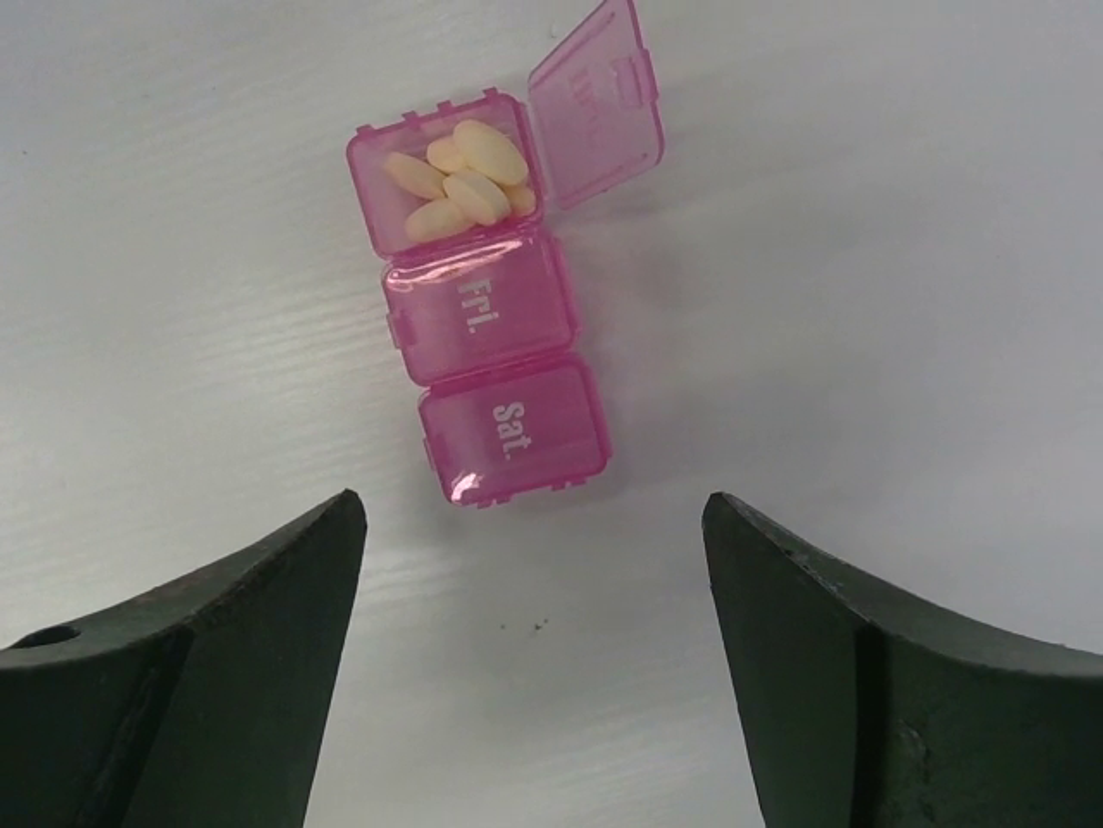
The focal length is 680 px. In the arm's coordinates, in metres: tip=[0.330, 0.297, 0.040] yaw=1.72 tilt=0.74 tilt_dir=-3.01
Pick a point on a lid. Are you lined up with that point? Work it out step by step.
Lid: at (514, 432)
Going straight down, the gripper lands at: (535, 484)
Offset right in the picture ≈ -0.004 m
Offset up in the picture ≈ 0.018 m
Picture right, in the arm's axes = (cos(yaw), sin(yaw)) = (cos(1.72), sin(1.72)) = (-0.149, 0.989)
Picture up, in the arm's axes = (-sin(yaw), cos(yaw)) = (-0.989, -0.149)
Move = offset right * picture right + offset up * picture up = -0.004 * (-0.149, 0.989) + 0.018 * (-0.989, -0.149) = (-0.017, -0.007) m
Goal = tip + move = (0.330, 0.297) + (-0.017, -0.007) = (0.313, 0.290) m
Distance to move = sqrt((-0.017)^2 + (-0.007)^2) = 0.018 m
Lined up (within 0.02 m)? 0.018 < 0.02, so yes
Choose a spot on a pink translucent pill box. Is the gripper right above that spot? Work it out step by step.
Pink translucent pill box: at (479, 302)
Going straight down, the gripper lands at: (535, 484)
Offset right in the picture ≈ -0.012 m
Offset up in the picture ≈ 0.045 m
Picture right, in the arm's axes = (cos(yaw), sin(yaw)) = (cos(1.72), sin(1.72)) = (-0.149, 0.989)
Picture up, in the arm's axes = (-sin(yaw), cos(yaw)) = (-0.989, -0.149)
Move = offset right * picture right + offset up * picture up = -0.012 * (-0.149, 0.989) + 0.045 * (-0.989, -0.149) = (-0.043, -0.019) m
Goal = tip + move = (0.330, 0.297) + (-0.043, -0.019) = (0.287, 0.278) m
Distance to move = sqrt((-0.043)^2 + (-0.019)^2) = 0.047 m
Lined up (within 0.02 m)? 0.047 >= 0.02, so no
